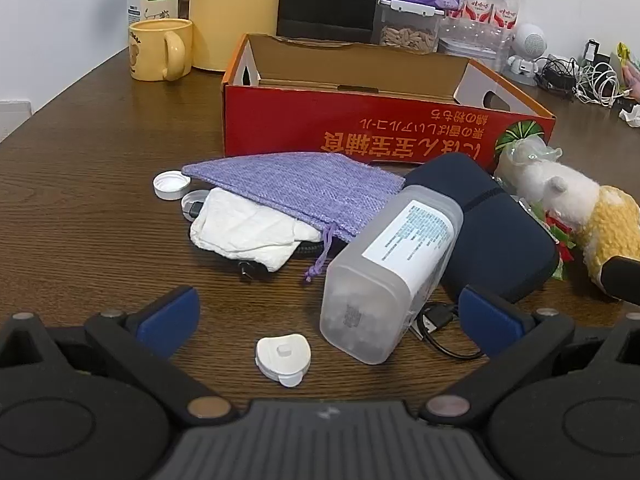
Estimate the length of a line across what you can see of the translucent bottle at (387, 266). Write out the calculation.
Actual size ≈ 9.9 cm
Edges: (335, 345), (438, 193)
Size in pixels = √((438 - 335)² + (345 - 193)²) = 184 px
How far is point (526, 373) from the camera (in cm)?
6.7
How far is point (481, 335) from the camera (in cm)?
11.3
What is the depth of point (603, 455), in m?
0.04
